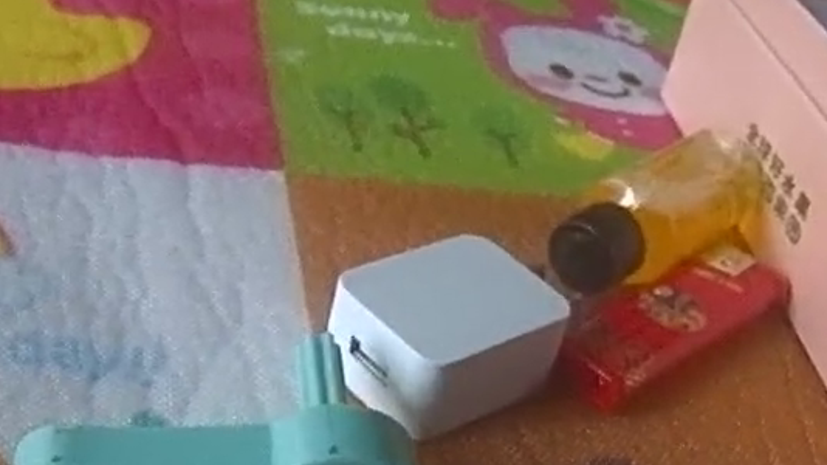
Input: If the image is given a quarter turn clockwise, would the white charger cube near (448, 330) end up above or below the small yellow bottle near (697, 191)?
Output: above
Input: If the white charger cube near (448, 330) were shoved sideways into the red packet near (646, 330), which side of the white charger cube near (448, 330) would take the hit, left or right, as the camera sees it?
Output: right
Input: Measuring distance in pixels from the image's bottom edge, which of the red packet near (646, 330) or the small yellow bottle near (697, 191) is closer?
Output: the red packet
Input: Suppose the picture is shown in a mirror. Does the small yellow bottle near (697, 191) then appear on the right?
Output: no
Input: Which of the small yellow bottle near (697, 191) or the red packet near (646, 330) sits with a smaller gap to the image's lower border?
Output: the red packet
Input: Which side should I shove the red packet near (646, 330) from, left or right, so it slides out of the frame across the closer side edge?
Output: left
